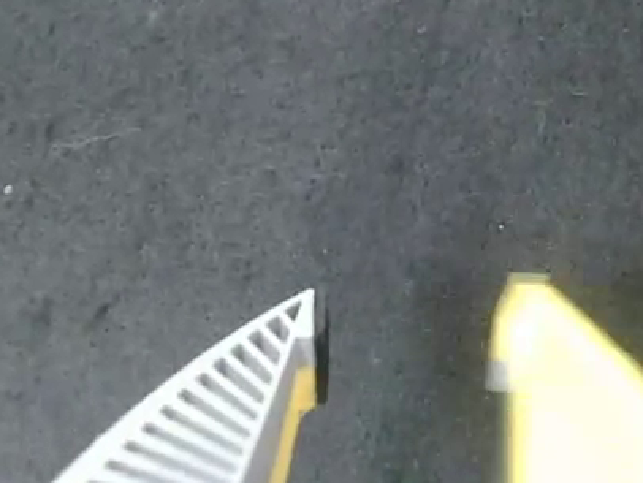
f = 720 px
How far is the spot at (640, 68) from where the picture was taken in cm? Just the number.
15.4
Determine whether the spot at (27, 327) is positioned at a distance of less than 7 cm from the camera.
No
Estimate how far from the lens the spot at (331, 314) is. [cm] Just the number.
16.0
